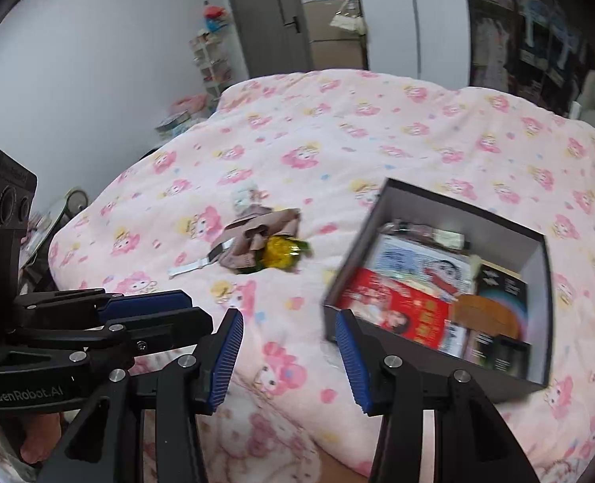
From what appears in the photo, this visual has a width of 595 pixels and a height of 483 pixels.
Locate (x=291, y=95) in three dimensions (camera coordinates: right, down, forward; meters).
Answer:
(-0.020, -0.589, 0.858)

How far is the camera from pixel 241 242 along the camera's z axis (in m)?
0.392

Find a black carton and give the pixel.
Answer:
(501, 289)

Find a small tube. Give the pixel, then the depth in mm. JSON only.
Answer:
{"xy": [442, 237], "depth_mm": 338}

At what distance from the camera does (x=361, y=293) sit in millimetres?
289

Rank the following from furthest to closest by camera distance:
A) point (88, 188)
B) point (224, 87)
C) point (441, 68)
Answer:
1. point (224, 87)
2. point (88, 188)
3. point (441, 68)

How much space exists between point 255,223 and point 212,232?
0.412 feet

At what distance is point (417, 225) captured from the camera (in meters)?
0.372

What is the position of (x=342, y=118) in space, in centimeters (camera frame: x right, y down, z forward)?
(14.5, -38.8, 69.5)

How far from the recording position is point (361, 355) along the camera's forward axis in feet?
0.268

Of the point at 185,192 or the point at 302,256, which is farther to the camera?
the point at 185,192

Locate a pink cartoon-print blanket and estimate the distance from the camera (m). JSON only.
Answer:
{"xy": [370, 138], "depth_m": 0.628}

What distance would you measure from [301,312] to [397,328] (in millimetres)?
134

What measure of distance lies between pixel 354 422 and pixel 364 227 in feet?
0.776

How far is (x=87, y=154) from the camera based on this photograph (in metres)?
1.323

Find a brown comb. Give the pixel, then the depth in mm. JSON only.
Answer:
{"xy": [486, 313], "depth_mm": 242}

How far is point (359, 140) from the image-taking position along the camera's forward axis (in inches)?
23.90

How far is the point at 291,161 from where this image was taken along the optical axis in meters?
0.558

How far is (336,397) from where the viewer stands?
9.17 inches

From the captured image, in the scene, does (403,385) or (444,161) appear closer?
(403,385)

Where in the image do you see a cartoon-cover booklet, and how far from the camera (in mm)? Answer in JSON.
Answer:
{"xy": [422, 261], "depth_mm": 323}

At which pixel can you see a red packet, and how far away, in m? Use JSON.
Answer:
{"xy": [398, 311], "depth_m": 0.266}

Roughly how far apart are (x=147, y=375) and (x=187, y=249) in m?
0.418
